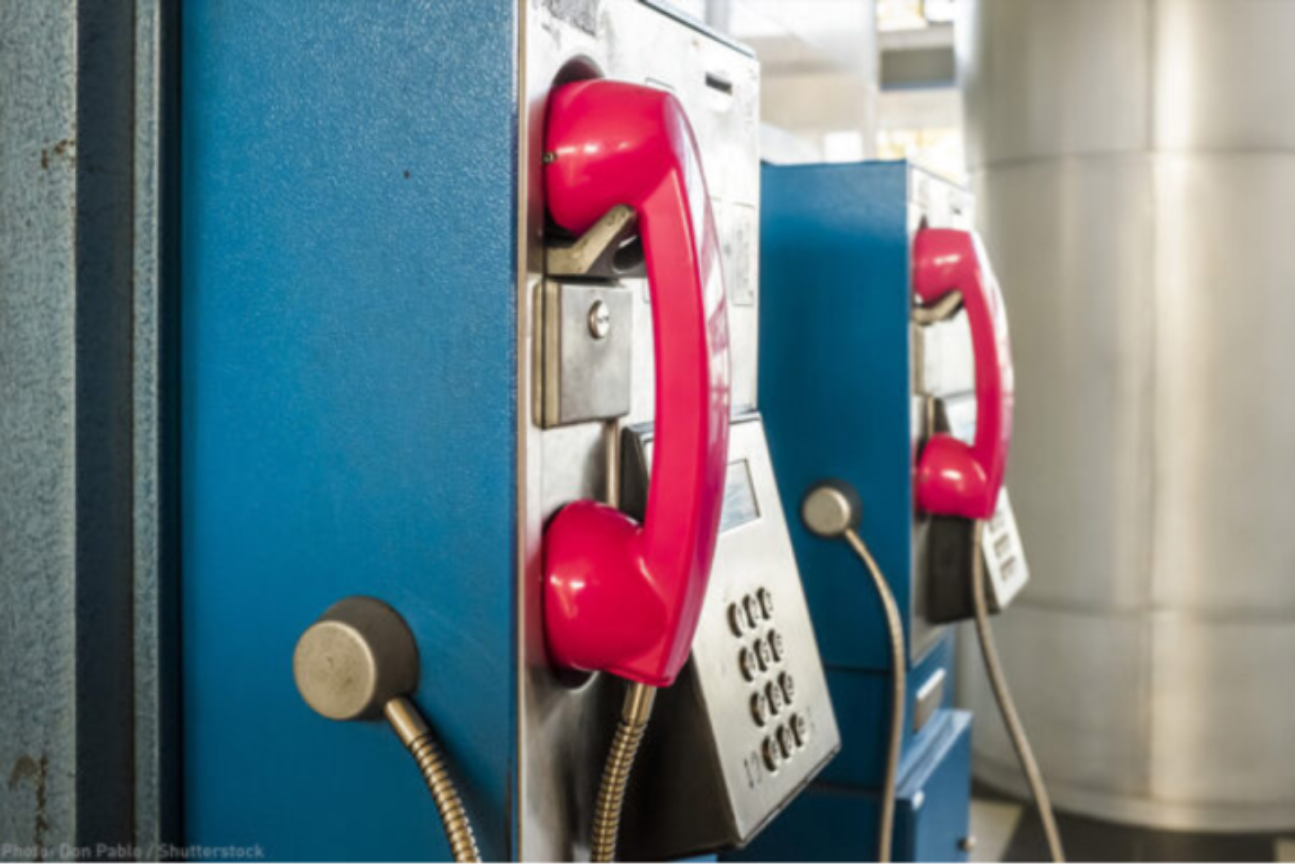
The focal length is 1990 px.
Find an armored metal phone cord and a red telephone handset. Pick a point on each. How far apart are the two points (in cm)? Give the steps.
Armored metal phone cord: at (619, 770), depth: about 71.3 cm
Red telephone handset: at (678, 529), depth: about 70.1 cm
Difference across the image: about 8.9 cm
Depth difference = 71.3 - 70.1 = 1.2 cm
Straight-line distance = sqrt(difference across the image^2 + depth difference^2) = sqrt(8.9^2 + 1.2^2) = 9.0 cm
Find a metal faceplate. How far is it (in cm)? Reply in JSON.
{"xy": [734, 678], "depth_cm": 76.7}
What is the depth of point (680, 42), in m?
0.781
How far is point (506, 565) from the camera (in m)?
0.691
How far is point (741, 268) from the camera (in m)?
0.849
